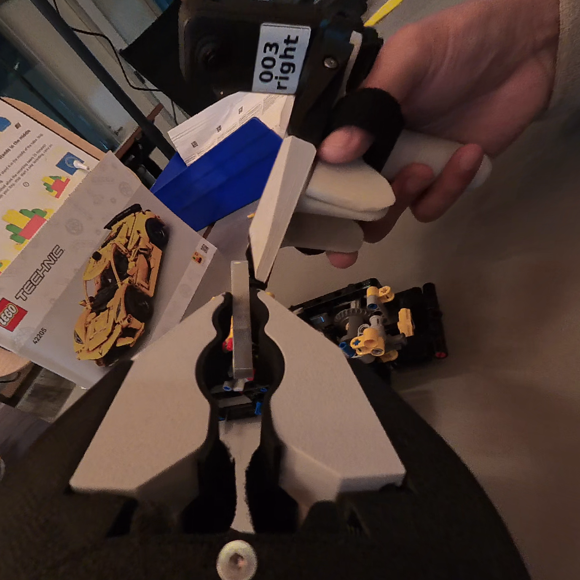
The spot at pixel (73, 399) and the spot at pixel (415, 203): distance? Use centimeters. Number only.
55.8
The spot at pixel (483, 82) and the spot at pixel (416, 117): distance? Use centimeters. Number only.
3.4
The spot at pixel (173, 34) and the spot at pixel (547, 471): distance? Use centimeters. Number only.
167.1
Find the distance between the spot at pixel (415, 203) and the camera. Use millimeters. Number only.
227
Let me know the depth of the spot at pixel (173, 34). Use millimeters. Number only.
1345
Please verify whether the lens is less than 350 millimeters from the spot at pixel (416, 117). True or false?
true
